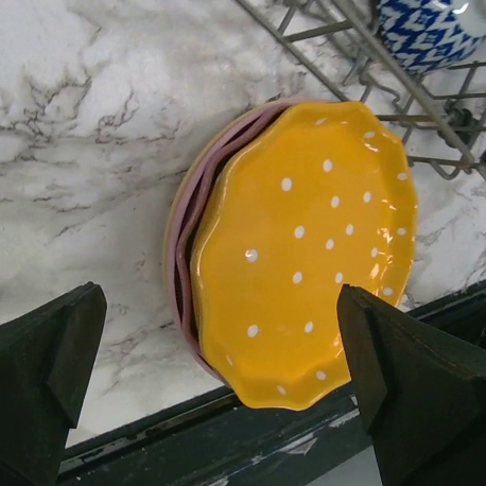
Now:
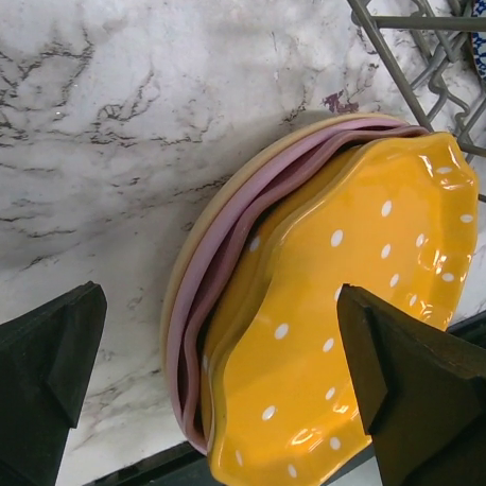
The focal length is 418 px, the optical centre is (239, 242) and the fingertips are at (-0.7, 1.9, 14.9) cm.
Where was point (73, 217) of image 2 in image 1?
[88, 196]
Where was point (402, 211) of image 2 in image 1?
[343, 170]
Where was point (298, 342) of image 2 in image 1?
[269, 271]
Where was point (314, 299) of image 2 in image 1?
[276, 233]
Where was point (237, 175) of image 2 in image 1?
[199, 154]
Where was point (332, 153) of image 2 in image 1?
[265, 123]
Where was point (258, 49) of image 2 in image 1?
[207, 70]
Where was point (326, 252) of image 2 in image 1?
[279, 194]
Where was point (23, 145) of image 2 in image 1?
[51, 147]
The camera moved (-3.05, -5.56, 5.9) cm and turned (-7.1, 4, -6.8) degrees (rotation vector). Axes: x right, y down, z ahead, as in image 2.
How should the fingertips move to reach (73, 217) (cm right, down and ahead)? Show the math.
Match in image 1: (88, 196)
Lens distortion: small
With the camera's turn undone = (88, 196) rotated by (7.1, -4, 6.8) degrees = (60, 120)
Parallax in y = 120 - 217 = -97 px
Pixels from centre = 120 - 242 = -122 px
Depth = (focal length · move down - pixels from centre · move ahead) / parallax = (418 · (-5.56) - (-122) · 5.9) / (-97) = (-2324.08 - (-719.8)) / (-97) = -1604.28 / (-97) = 16.5 cm
Right of the camera = (x - centre x) · depth / focal length = (73 - 239) · 16.5 / 418 = -6.6 cm
Down from the camera = (y - centre y) · depth / focal length = (217 - 242) · 16.5 / 418 = -1.0 cm
Offset = (right, down, depth) - fingertips = (-6.6, -1.0, 16.5) - (-0.7, 1.9, 14.9) = (-5.9, -2.9, 1.6) cm
Would the fingertips close on that exact spot? no
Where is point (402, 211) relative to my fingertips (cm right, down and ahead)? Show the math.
Match in image 1: (343, 170)
Lens distortion: small
With the camera's turn undone = (343, 170) rotated by (7.1, -4, 6.8) degrees = (326, 128)
Parallax in y = 128 - 211 = -83 px
Pixels from centre = 128 - 242 = -114 px
Depth = (focal length · move down - pixels from centre · move ahead) / parallax = (418 · (-5.56) - (-114) · 5.9) / (-83) = (-2324.08 - (-672.6)) / (-83) = -1651.48 / (-83) = 19.9 cm
Right of the camera = (x - centre x) · depth / focal length = (402 - 239) · 19.9 / 418 = 7.8 cm
Down from the camera = (y - centre y) · depth / focal length = (211 - 242) · 19.9 / 418 = -1.5 cm
Offset = (right, down, depth) - fingertips = (7.8, -1.5, 19.9) - (-0.7, 1.9, 14.9) = (8.5, -3.4, 5.0) cm
Would the fingertips close on that exact spot? no
